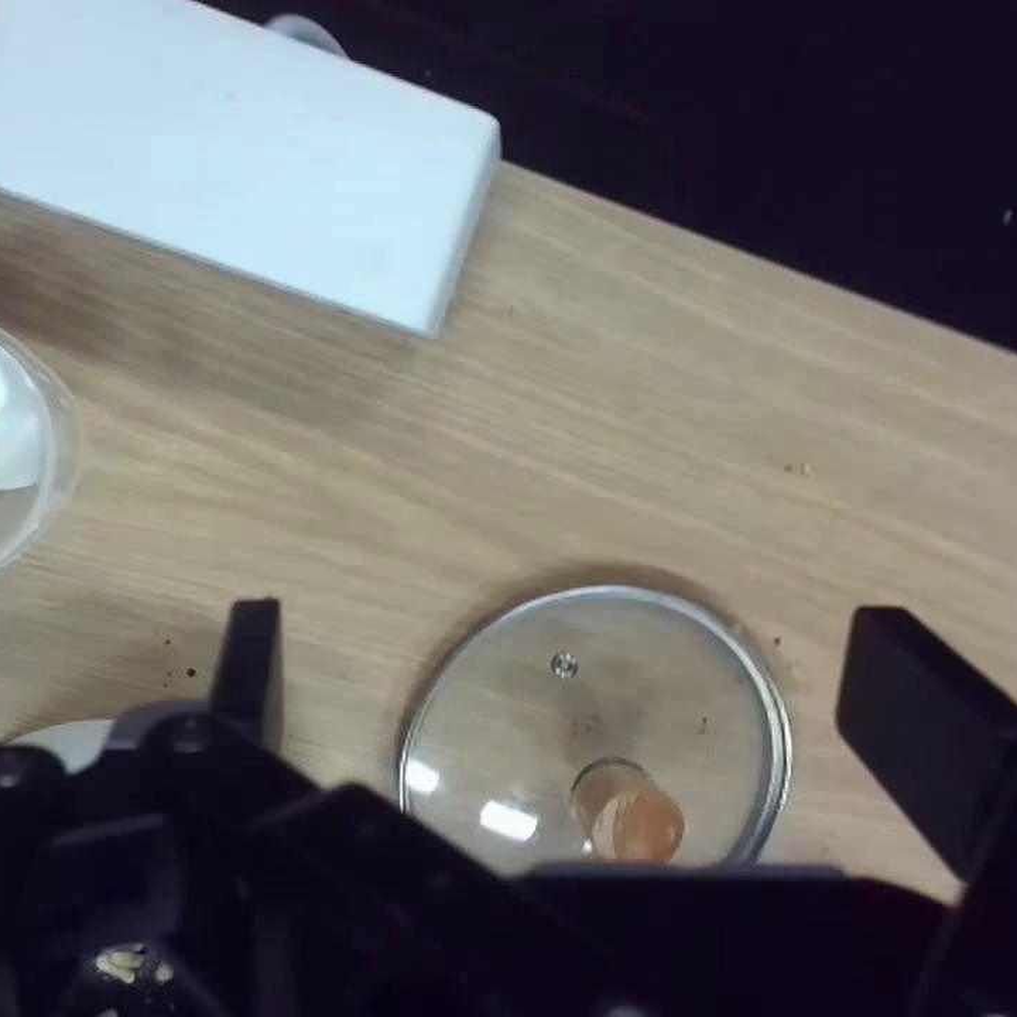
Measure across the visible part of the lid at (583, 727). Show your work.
True size ≈ 16.6 cm
Edges: (406, 735), (785, 719)
Size in the image = √((785 - 406)² + (735 - 719)²) = 379 px
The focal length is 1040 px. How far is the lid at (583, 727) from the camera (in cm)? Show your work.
Distance from the camera = focal length × true size / size in the image = 1040 × 16.6 / 379 = 45.6 cm
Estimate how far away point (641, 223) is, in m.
0.41
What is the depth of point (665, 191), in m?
1.18
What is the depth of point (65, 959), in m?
0.11
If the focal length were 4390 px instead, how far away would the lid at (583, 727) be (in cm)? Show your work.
Distance from the camera = focal length × true size / size in the image = 4390 × 16.6 / 379 = 192.3 cm
